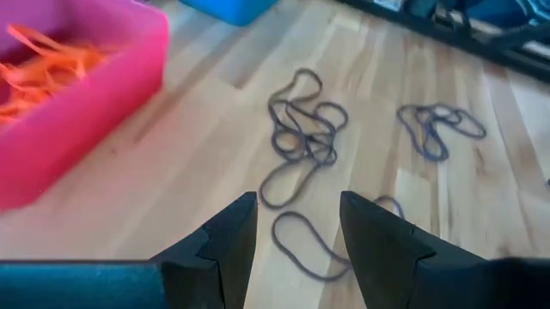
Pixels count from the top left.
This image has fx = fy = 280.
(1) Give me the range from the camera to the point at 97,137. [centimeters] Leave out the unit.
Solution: 21.6
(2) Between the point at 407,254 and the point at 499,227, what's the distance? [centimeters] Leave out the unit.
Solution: 27.1
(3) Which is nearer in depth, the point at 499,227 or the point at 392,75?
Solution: point at 499,227
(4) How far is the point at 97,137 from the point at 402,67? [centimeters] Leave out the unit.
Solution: 39.6
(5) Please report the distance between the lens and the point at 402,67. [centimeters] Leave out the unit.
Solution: 40.8
